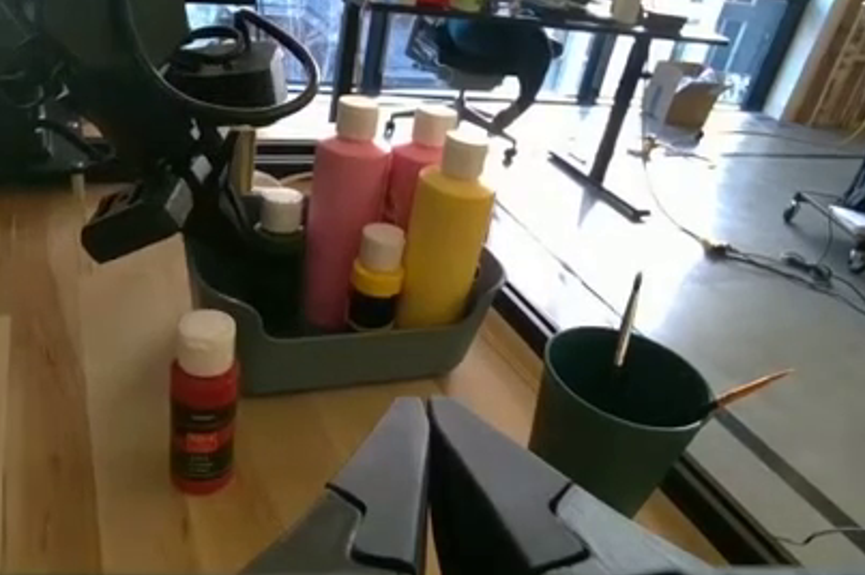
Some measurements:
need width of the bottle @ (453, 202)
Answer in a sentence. The bottle @ (453, 202) has a width of 46 millimeters.
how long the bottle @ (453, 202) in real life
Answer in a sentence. In real life, the bottle @ (453, 202) is about 128 millimeters long.
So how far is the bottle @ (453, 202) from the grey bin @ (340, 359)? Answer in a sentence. A straight line from the bottle @ (453, 202) to the grey bin @ (340, 359) would be 120 millimeters long.
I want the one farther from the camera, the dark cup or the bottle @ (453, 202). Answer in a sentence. As for the dark cup and the bottle @ (453, 202), the farther away is the bottle.
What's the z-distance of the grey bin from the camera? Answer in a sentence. The grey bin appears at a camera distance of 439 millimeters.
